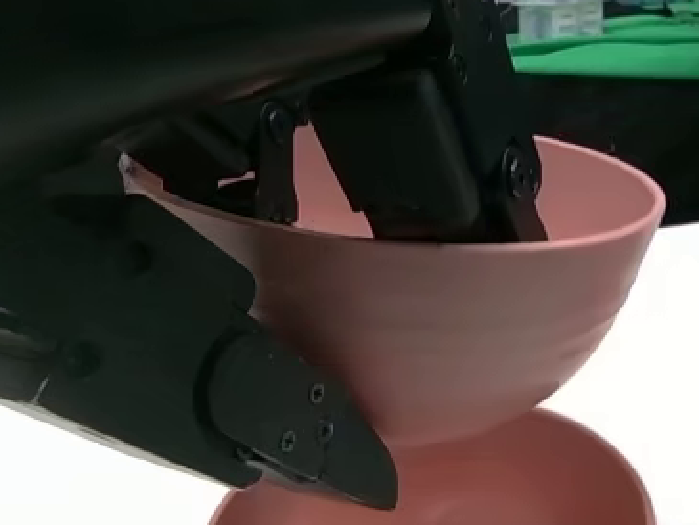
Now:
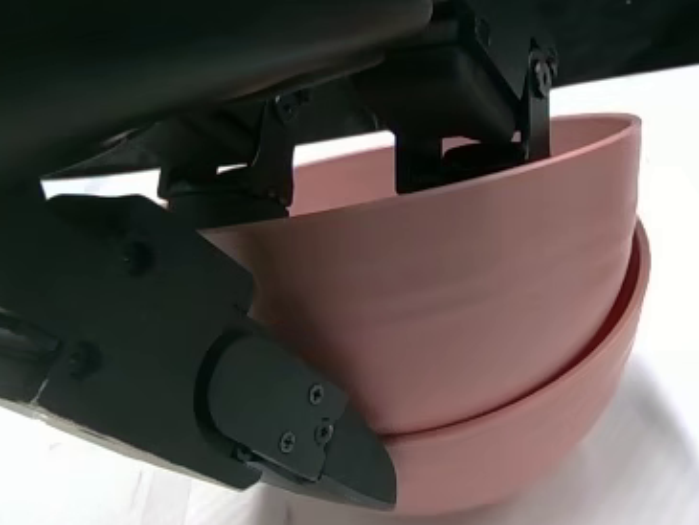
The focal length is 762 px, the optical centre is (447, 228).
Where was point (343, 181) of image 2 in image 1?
hidden
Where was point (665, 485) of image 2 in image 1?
out of view
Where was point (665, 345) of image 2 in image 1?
out of view
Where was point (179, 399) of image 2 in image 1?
on the gripper
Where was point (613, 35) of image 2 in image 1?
hidden
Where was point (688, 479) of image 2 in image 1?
out of view
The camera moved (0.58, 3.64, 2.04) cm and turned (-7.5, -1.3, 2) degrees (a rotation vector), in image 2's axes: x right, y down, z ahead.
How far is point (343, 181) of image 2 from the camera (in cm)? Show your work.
In image 1: hidden, so can't triangulate
Estimated depth: about 23.1 cm
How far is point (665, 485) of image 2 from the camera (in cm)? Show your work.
In image 1: out of view, so can't triangulate
Estimated depth: about 19.9 cm
